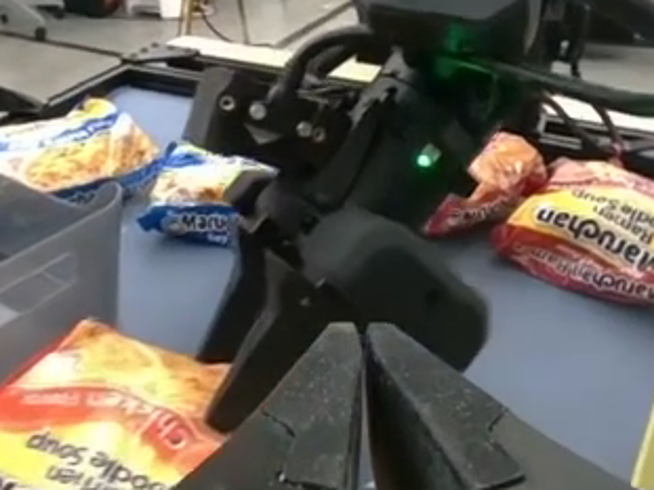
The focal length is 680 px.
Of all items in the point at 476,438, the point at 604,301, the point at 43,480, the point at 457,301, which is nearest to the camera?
the point at 476,438

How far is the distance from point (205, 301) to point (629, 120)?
0.440 metres

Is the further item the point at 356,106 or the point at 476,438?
the point at 356,106

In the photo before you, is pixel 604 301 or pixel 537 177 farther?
pixel 537 177

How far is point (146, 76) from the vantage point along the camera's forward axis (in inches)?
25.87

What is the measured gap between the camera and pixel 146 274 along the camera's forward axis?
1.324ft

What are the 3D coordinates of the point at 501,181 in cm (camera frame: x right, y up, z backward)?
(11.2, 4.1, -44.2)

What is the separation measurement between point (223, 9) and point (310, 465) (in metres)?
4.016

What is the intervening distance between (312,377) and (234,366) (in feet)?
0.584

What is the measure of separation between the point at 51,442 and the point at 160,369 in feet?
0.173

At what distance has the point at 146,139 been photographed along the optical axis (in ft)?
1.584

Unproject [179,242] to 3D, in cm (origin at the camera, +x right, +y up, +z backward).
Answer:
(-9.5, 0.1, -43.5)

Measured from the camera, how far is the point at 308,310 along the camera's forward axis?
9.19 inches

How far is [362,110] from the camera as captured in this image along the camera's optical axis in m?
0.261

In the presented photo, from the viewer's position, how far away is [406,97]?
25.7cm

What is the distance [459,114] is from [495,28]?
0.055 metres

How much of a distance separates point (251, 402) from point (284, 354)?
27mm

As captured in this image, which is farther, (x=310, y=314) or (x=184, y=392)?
(x=184, y=392)

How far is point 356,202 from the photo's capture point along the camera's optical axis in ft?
0.864

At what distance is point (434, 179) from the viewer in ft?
0.885

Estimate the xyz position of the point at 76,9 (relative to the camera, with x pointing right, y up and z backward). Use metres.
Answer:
(-1.425, 1.340, -3.789)

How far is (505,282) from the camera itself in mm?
417

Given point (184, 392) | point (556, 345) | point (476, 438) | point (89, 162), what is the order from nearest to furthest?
point (476, 438) → point (184, 392) → point (556, 345) → point (89, 162)
